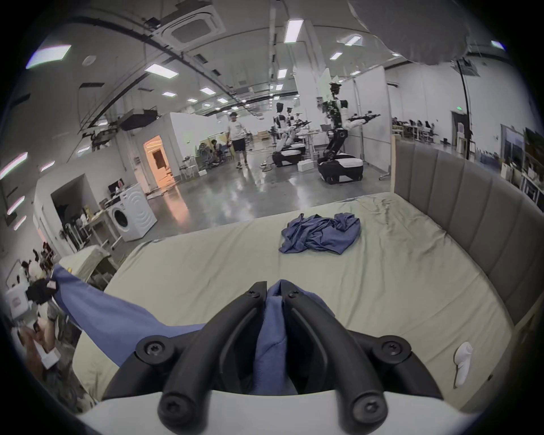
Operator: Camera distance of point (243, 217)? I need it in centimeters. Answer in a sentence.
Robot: Point (243, 217) sits 205.7 centimeters from the camera.
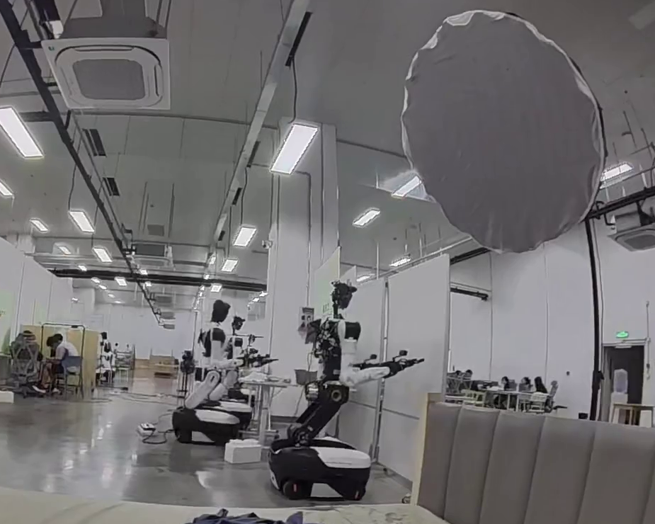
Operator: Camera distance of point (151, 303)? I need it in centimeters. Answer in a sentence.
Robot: Point (151, 303) sits 730.3 centimeters from the camera.
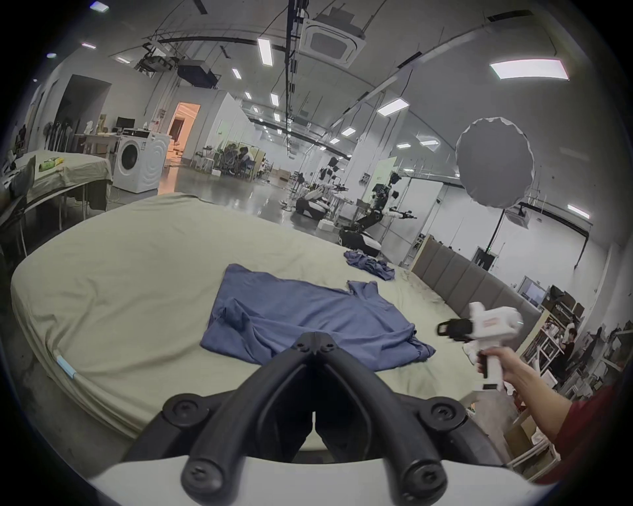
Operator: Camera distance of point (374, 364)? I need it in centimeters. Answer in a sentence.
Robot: Point (374, 364) sits 39.6 centimeters from the camera.
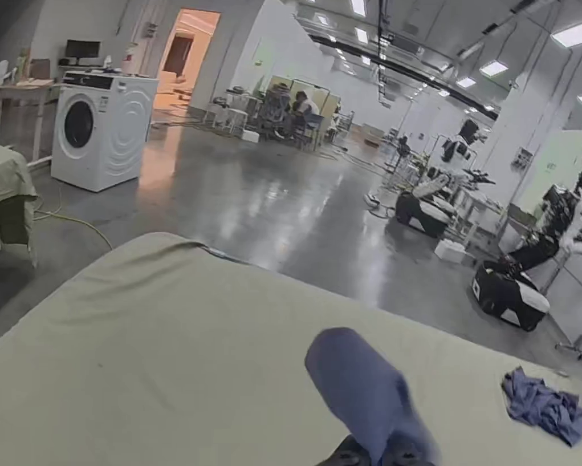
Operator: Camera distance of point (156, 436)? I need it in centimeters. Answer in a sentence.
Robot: Point (156, 436) sits 42.0 centimeters from the camera.
